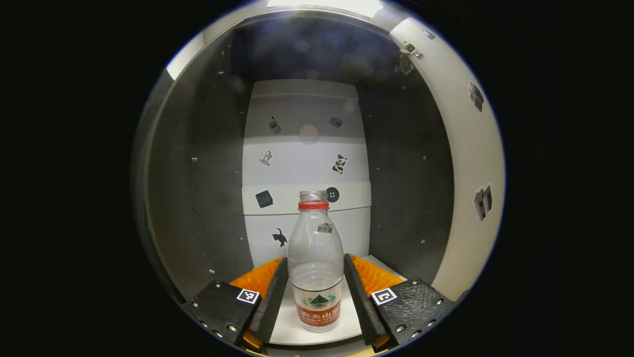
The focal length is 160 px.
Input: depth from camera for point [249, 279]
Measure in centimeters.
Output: About 9.7cm.
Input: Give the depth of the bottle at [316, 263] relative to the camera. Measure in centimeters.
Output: About 12.1cm.
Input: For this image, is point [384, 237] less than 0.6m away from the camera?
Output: Yep.
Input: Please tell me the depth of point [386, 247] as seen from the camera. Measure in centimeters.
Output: About 32.8cm.
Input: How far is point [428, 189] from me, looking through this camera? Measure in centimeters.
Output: About 21.4cm.
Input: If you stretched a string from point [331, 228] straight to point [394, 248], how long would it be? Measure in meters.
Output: About 0.265m.
